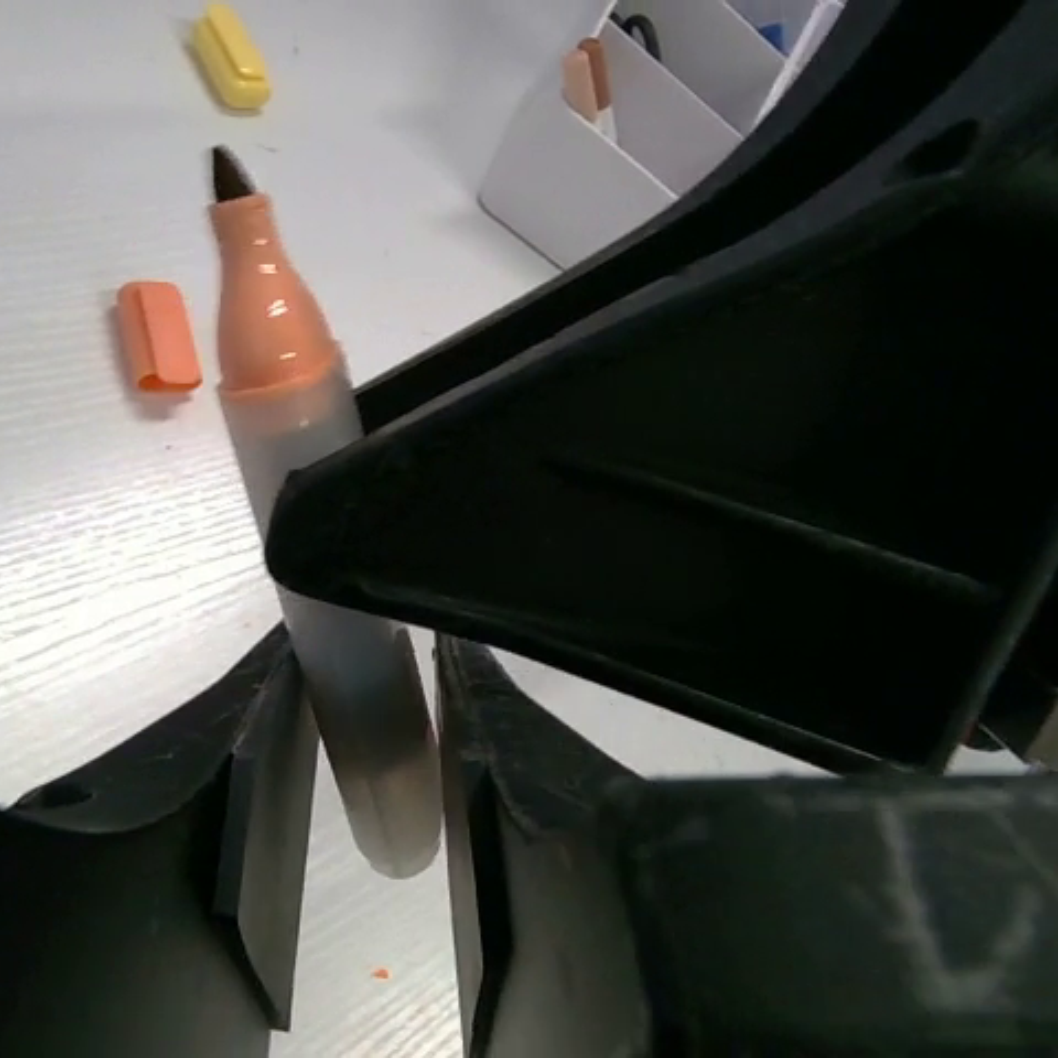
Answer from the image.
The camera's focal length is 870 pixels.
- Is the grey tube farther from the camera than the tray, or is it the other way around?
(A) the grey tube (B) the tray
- B
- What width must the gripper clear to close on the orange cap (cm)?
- 2.2cm
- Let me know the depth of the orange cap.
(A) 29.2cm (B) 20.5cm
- A
